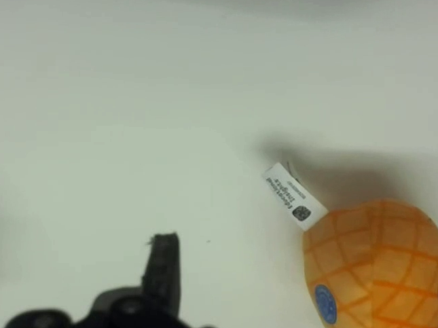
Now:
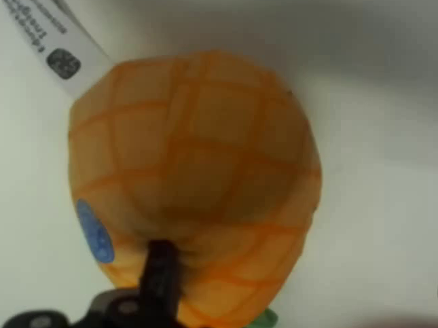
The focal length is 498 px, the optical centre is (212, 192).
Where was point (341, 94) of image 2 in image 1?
out of view
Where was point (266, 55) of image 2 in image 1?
[406, 194]
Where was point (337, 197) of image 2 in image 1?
out of view
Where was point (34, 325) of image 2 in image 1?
on the gripper
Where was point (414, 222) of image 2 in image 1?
out of view
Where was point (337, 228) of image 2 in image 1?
out of view
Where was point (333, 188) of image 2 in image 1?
out of view
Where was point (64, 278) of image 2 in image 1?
out of view
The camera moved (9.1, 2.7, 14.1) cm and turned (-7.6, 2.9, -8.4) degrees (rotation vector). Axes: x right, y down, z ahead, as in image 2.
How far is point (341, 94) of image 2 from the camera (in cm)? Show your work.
In image 1: out of view, so can't triangulate
Estimated depth ≈ 19.2 cm
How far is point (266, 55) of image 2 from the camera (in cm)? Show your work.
In image 1: (406, 194)
Lens distortion: small
Corrected for the turn = (406, 194) rotated by (7.6, -2.9, 8.4) degrees = (381, 155)
Parallax in x = 381 - 266 = 115 px
Pixels from centre = 381 - 212 = 169 px
Depth = (focal length · move right - pixels from centre · move ahead) / parallax = (498 · 9.1 - 169 · 14.1) / 115 = (4531.8 - 2382.9) / 115 = 2148.9 / 115 = 18.7 cm
